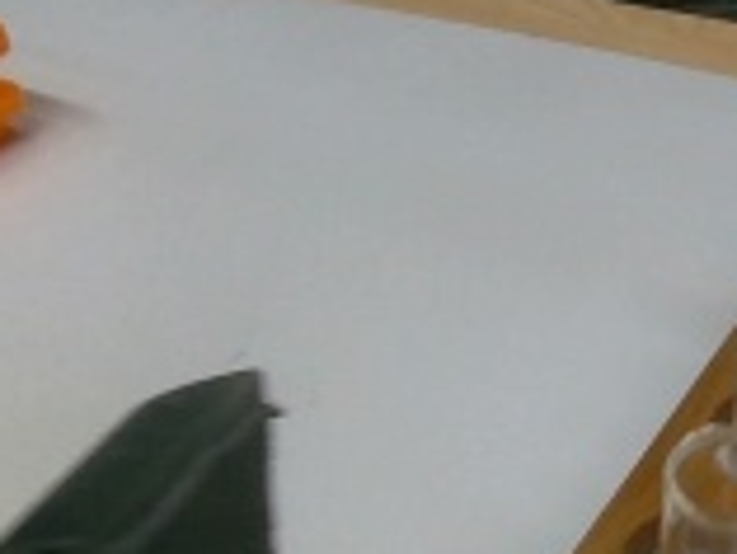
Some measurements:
(1) Tell me the distance from the viewpoint to the spot at pixel x=260, y=246. In cm, please. Reply in plain English.
Solution: The image puts the spot at pixel x=260, y=246 at a depth of 37.6 cm.
(2) Could you estimate how far the spot at pixel x=396, y=481 is from the camera? In cm, please. Reply in plain English.
Solution: The estimated depth of the spot at pixel x=396, y=481 from the camera is 27.1 cm.
(3) Seen from the camera, which is farther off, the spot at pixel x=138, y=2 or the spot at pixel x=387, y=504? Reply in plain English.
Solution: Of the two, the spot at pixel x=138, y=2 and the spot at pixel x=387, y=504, the farther is the spot at pixel x=138, y=2.
(4) How far are the spot at pixel x=260, y=246 and the spot at pixel x=504, y=434 from each other? In cm, please. Reply in plain English.
Solution: Measured point to point, the spot at pixel x=260, y=246 and the spot at pixel x=504, y=434 are 13.5 cm apart.
(5) how about the spot at pixel x=429, y=546, is it farther than 10 cm from the camera
Solution: Yes
(6) Give me the depth of the spot at pixel x=82, y=363. In cm, please. Reply in plain English.
Solution: In camera coordinates, the spot at pixel x=82, y=363 has a depth of 33.6 cm.
(7) From this vantage point, how far off is the spot at pixel x=504, y=434? In cm, please. Reply in plain English.
Solution: Along the camera's viewing axis, the spot at pixel x=504, y=434 is 27.8 cm out.
